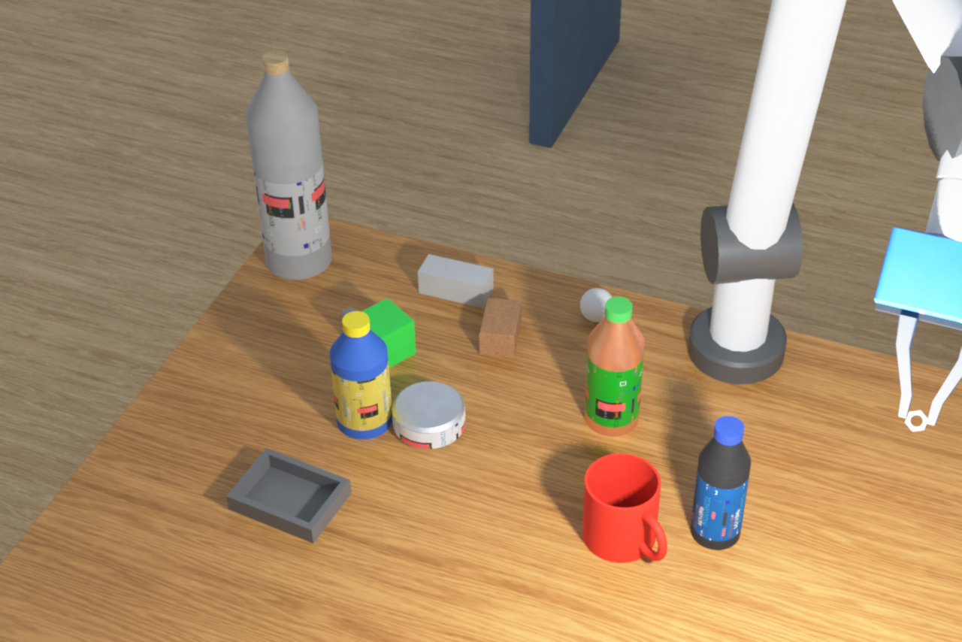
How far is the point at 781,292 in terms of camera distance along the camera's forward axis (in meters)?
3.02

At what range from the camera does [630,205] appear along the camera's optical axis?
3237 mm

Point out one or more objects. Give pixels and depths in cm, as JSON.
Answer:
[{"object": "ball", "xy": [594, 304], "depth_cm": 191.1}, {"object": "bottle", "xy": [721, 486], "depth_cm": 159.5}]

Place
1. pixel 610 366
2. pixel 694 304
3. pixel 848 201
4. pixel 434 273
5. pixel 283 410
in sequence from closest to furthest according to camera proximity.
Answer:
pixel 610 366, pixel 283 410, pixel 434 273, pixel 694 304, pixel 848 201

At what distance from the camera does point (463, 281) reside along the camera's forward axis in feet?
6.39

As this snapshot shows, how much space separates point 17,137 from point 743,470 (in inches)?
92.54

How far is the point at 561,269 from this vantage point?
3083 mm

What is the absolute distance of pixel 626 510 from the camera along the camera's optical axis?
1.59 m

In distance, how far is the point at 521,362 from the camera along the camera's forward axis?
1886 mm

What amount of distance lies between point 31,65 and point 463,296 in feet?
6.88

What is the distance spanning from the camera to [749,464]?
159.7 cm

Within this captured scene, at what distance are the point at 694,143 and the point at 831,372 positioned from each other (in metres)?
1.60

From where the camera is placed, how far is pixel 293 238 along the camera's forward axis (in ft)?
6.44

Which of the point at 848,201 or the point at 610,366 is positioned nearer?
the point at 610,366

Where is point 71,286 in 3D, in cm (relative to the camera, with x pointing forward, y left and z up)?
(306.2, 81.6, 6.8)

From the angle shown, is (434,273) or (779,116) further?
(434,273)

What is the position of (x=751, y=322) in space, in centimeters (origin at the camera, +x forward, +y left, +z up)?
(181.5, -31.9, -0.2)

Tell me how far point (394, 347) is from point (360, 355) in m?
0.15
